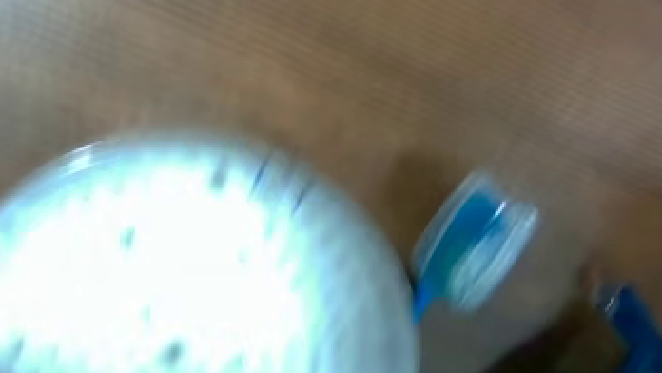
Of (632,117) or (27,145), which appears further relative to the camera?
(632,117)

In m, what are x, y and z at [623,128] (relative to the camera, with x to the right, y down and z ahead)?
(0.087, -0.018, 0.200)

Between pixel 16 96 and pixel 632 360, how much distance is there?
205 mm

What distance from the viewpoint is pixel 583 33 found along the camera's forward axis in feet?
0.627

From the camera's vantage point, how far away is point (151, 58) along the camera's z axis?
168mm

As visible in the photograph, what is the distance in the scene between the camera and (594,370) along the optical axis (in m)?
0.217

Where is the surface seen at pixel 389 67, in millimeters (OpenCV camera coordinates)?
(16, -34, 182)

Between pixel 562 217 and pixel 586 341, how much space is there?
4.4 cm

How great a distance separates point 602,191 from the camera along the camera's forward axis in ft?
0.667

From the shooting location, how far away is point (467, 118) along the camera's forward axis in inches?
7.47

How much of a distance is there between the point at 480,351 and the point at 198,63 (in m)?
0.127

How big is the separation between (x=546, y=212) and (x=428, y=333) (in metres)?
0.053

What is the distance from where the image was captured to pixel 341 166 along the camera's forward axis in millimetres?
185

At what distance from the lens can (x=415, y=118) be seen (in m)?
0.187

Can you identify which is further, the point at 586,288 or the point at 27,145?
the point at 586,288

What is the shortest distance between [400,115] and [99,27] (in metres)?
0.090

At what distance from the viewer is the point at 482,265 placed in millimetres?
173

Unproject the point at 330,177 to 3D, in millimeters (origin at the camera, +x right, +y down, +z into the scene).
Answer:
(-1, -3, 185)

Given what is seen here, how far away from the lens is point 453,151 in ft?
0.627

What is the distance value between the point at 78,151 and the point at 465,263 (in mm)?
112
